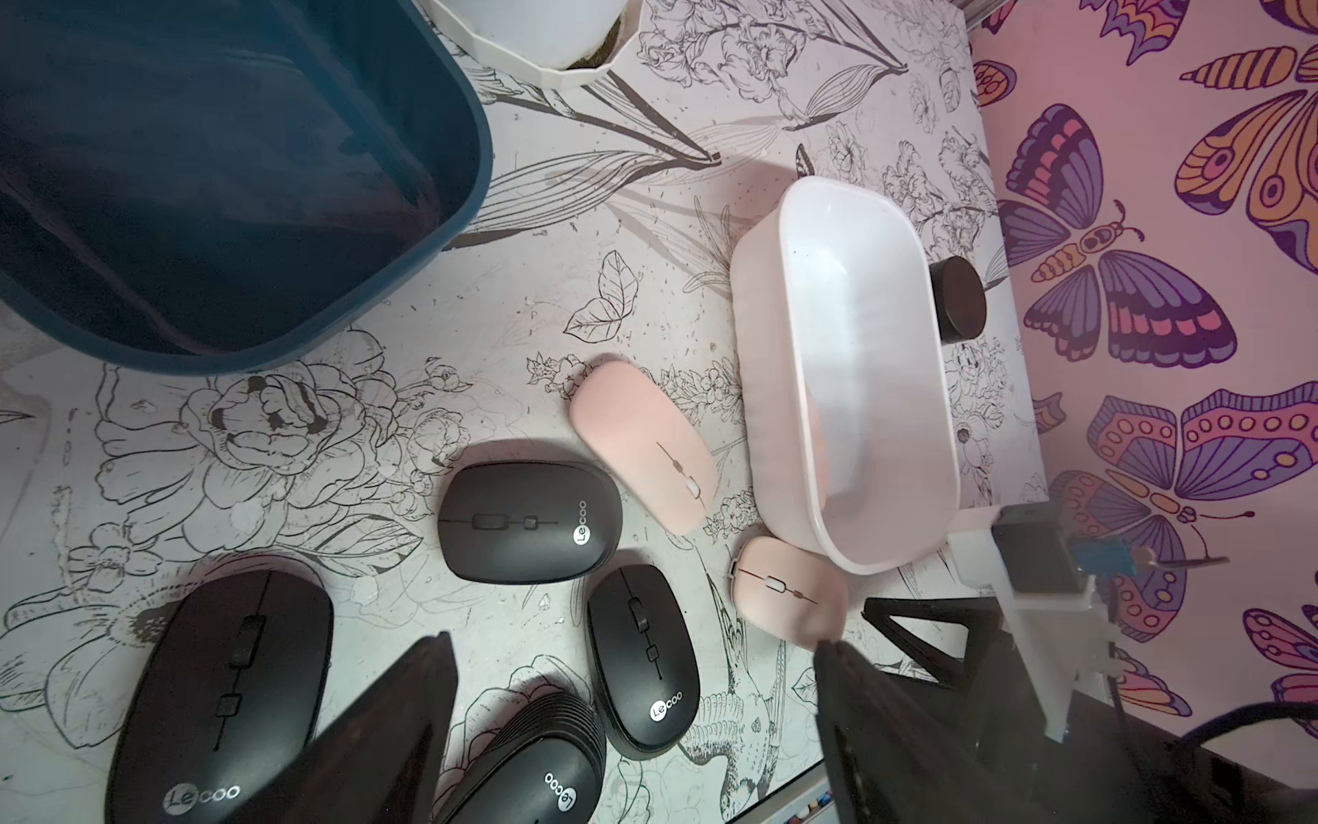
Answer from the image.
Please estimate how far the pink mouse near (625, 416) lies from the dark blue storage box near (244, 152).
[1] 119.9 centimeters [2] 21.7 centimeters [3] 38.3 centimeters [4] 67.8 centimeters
[2] 21.7 centimeters
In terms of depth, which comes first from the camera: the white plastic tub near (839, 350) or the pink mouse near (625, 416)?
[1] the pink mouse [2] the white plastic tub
[1] the pink mouse
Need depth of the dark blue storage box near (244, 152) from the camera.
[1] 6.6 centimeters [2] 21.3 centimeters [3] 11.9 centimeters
[2] 21.3 centimeters
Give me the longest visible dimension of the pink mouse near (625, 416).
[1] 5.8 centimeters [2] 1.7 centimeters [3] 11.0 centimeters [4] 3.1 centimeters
[3] 11.0 centimeters
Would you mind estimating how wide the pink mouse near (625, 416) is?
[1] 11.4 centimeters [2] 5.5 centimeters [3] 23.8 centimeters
[2] 5.5 centimeters
